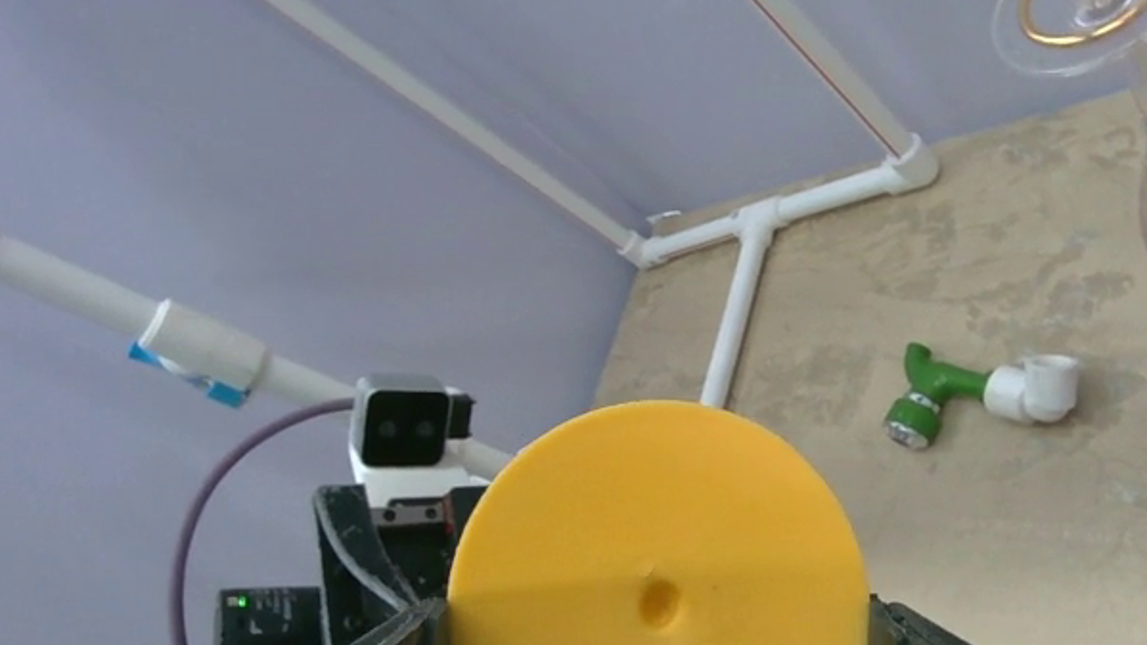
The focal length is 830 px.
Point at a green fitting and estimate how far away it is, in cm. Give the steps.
Pixel: (941, 383)
Edge pixels: (911, 446), (948, 364)
Apparent span = sqrt((948 - 911)^2 + (446 - 364)^2) = 90 px
Actual span: about 7.1 cm
Depth = focal length * actual span / apparent span = 830 * 7.1 / 90 = 65.5 cm
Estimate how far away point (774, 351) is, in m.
0.824
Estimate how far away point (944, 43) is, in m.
0.689
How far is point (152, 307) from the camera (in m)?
0.488
